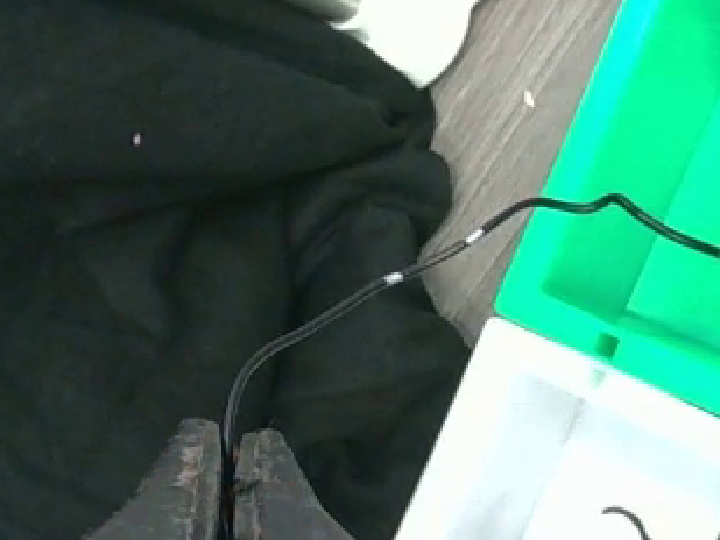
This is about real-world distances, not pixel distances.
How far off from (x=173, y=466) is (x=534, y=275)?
18.6 cm

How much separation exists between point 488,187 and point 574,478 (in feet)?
0.368

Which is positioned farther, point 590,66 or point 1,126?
point 590,66

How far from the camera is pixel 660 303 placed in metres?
0.349

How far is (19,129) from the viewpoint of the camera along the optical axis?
270 mm

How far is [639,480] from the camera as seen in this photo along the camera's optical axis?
0.347 meters

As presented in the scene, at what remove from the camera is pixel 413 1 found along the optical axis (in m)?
0.376

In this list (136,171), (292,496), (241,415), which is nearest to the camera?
(292,496)

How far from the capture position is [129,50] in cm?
29.6

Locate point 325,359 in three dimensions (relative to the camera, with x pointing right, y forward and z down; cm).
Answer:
(-1.4, 36.8, 3.3)

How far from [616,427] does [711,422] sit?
8.9cm

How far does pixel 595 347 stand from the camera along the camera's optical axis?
11.07 inches

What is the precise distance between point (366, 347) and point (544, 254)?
0.301 ft

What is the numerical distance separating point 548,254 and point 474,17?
144 millimetres

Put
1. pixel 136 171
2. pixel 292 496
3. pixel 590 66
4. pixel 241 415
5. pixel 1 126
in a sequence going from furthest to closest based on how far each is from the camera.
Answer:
pixel 590 66 → pixel 241 415 → pixel 136 171 → pixel 1 126 → pixel 292 496

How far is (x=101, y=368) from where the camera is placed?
0.315 m

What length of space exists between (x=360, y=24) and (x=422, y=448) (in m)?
0.154

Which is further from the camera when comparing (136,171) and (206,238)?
(206,238)

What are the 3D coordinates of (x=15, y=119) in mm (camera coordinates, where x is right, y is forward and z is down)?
(-94, 268, -41)

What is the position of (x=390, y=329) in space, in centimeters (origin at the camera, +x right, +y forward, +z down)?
(1.0, 35.9, 2.1)

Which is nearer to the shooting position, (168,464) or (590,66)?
(168,464)

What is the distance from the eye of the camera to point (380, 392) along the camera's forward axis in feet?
1.204

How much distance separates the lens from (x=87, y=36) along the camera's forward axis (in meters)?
0.285
